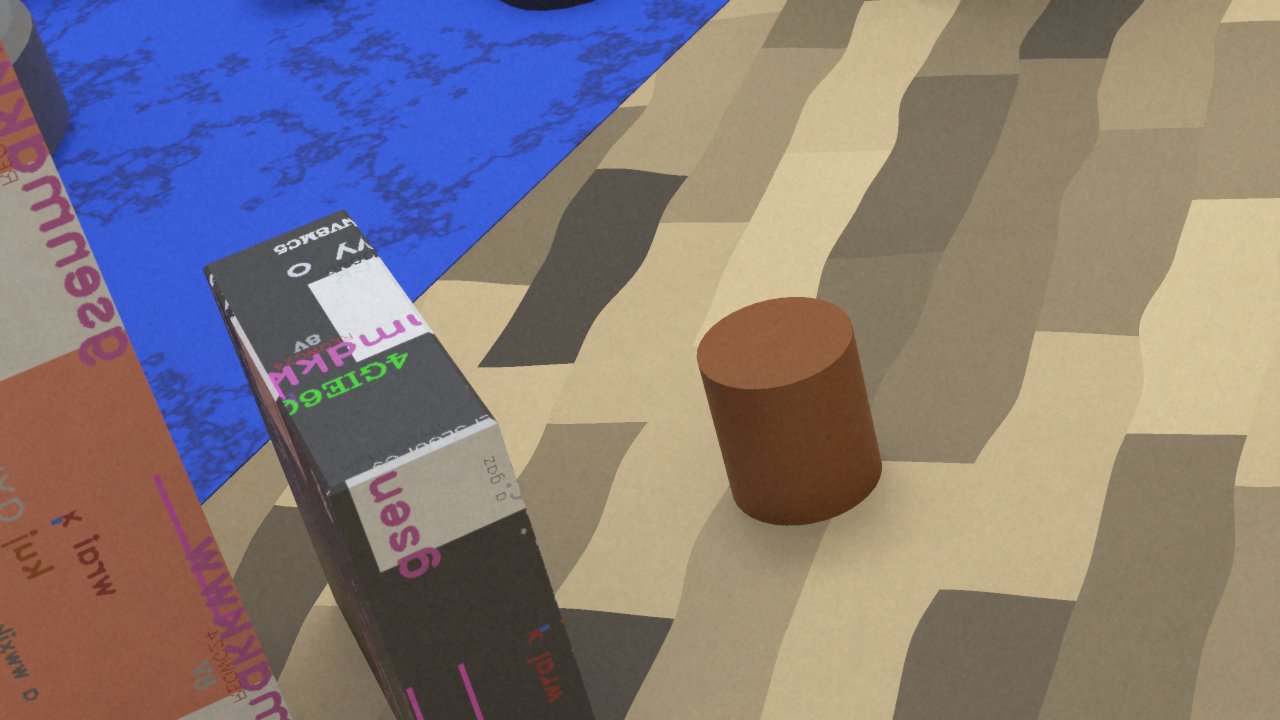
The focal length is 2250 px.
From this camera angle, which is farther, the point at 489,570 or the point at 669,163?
the point at 669,163

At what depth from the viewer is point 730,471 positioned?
0.397 meters

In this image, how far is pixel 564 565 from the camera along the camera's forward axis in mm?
400

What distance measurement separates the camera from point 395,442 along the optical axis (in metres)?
0.311

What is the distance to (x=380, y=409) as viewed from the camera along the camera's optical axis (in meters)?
0.319

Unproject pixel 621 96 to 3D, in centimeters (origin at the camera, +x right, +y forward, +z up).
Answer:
(-0.4, 54.6, 6.4)

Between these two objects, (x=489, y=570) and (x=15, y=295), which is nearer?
(x=15, y=295)

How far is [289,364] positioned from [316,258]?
0.100 ft

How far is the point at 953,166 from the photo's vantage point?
0.484 metres

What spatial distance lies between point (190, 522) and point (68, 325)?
3.7 centimetres

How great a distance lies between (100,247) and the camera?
21.42 inches

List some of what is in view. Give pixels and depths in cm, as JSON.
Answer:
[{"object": "box", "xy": [398, 481], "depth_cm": 30.9}]

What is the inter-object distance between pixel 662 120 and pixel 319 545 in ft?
0.611

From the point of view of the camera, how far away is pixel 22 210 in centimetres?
28.9

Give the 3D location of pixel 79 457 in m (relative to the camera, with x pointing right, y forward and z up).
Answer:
(-0.077, 0.308, -0.013)

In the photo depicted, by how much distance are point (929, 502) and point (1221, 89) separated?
0.145 metres

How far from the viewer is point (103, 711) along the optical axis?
327mm

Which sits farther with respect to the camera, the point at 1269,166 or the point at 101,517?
the point at 1269,166
